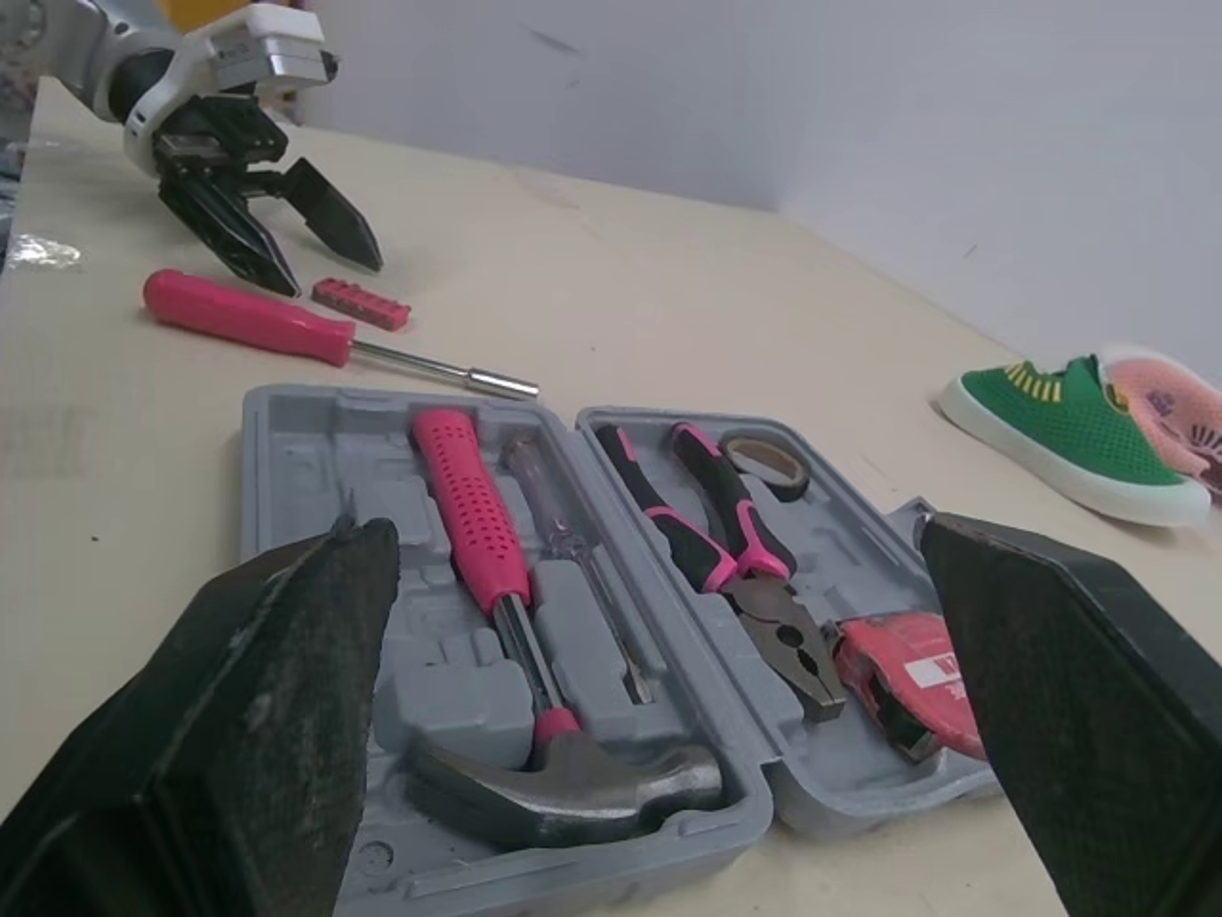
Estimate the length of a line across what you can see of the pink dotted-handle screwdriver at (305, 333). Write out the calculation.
Real size ≈ 17.4 cm
Endpoints: (143, 289), (535, 396)
Apparent size = √((535 - 143)² + (396 - 289)²) = 406 px
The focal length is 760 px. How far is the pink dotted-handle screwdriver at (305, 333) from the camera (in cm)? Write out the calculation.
Depth = focal length × real size / apparent size = 760 × 17.4 / 406 = 32.6 cm
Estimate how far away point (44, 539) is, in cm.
21.4
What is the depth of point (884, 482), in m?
0.41
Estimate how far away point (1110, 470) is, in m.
0.45
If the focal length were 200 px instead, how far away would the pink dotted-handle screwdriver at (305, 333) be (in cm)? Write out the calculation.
Depth = focal length × real size / apparent size = 200 × 17.4 / 406 = 8.6 cm
